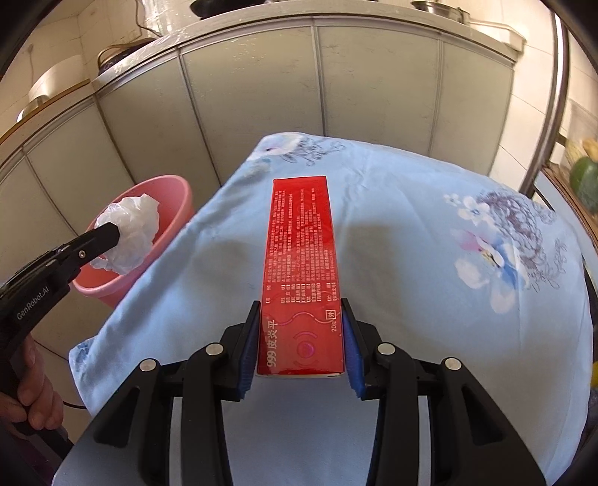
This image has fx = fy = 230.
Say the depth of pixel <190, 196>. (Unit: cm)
26.2 cm

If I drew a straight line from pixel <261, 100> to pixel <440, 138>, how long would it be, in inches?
25.0 in

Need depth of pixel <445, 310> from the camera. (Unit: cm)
14.9 cm

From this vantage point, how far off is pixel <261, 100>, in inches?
22.9 in

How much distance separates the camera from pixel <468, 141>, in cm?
64.7 cm

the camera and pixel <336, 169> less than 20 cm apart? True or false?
False

